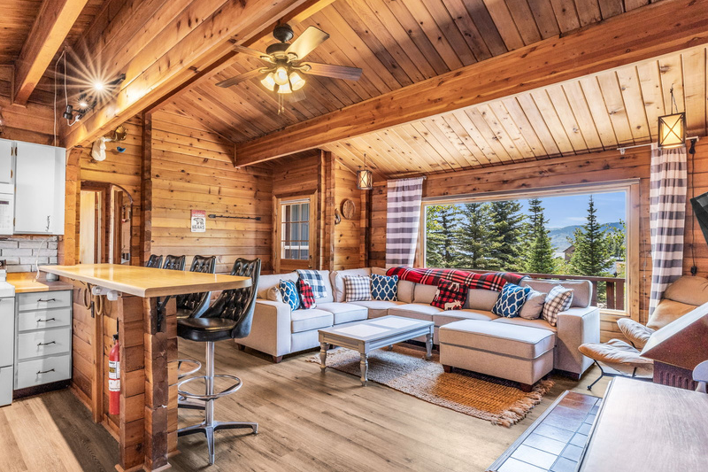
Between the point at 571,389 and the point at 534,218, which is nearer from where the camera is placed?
the point at 571,389

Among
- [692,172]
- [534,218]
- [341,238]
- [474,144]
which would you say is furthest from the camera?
[534,218]

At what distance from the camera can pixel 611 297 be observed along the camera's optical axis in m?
5.17

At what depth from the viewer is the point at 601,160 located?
4.80 metres

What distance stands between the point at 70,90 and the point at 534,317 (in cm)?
528

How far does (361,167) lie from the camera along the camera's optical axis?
649 centimetres

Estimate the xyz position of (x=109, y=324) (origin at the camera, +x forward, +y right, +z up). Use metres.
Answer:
(2.30, -1.49, -0.54)

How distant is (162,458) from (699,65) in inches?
187

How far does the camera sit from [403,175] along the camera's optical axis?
6.34 meters

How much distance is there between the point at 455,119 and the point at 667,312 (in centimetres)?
277

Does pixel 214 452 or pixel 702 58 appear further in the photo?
pixel 702 58

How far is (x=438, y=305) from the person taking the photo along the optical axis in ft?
17.1

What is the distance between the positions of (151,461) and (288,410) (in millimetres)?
1031

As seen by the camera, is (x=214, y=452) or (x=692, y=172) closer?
(x=214, y=452)

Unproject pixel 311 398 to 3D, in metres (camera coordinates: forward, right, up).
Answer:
(3.09, -0.34, -1.27)

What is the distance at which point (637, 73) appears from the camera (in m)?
3.64

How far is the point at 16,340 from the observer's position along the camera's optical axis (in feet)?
9.13

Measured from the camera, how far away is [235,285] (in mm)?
2035

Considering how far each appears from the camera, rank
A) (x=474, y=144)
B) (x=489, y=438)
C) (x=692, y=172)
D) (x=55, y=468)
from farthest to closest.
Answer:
(x=474, y=144)
(x=692, y=172)
(x=489, y=438)
(x=55, y=468)

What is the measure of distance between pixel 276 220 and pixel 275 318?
3.36 metres

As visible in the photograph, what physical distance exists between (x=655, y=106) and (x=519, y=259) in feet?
14.0

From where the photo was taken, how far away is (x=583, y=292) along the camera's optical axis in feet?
14.6

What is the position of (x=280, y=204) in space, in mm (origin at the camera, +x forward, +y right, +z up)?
(7091, -1329, 564)
